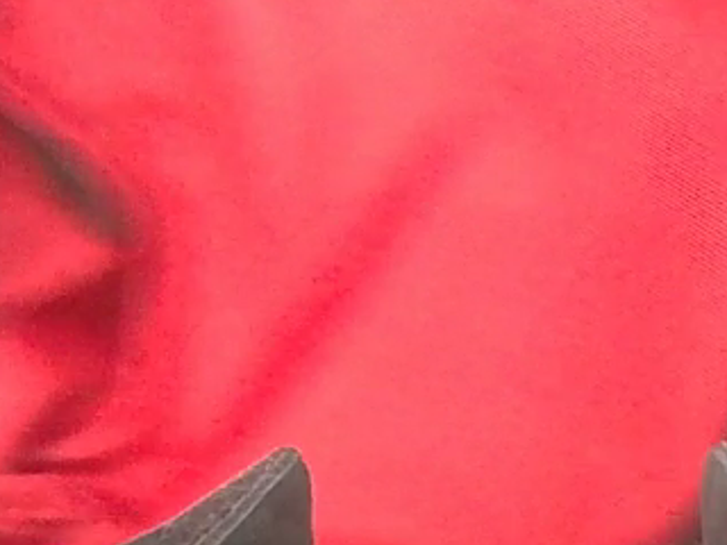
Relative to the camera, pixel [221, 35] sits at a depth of 29.1 centimeters.
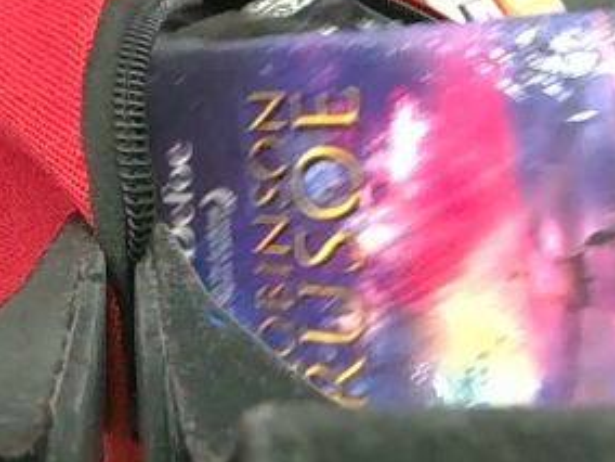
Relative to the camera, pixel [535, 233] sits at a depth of 24.9 centimeters.
